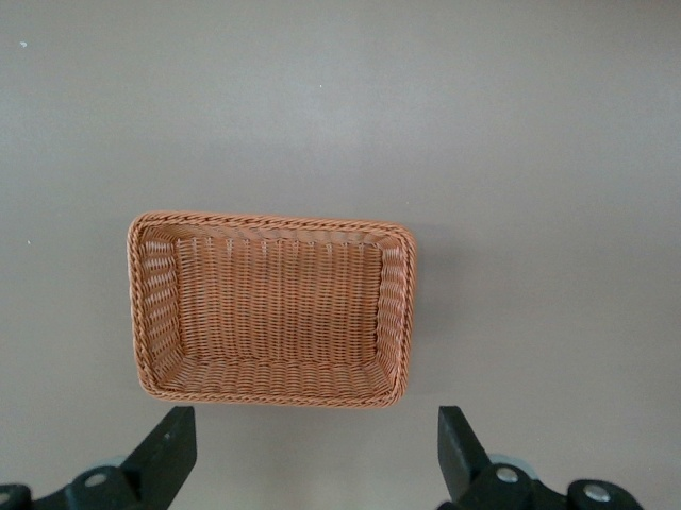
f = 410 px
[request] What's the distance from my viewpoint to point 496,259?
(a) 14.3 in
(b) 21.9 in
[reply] b
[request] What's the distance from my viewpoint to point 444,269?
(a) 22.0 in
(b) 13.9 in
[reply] a
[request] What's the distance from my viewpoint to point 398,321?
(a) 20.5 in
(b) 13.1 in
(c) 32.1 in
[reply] a
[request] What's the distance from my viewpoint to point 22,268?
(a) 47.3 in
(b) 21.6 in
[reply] b
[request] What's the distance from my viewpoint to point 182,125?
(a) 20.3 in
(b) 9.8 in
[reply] a
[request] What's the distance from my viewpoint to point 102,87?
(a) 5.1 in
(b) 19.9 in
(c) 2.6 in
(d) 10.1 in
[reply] b
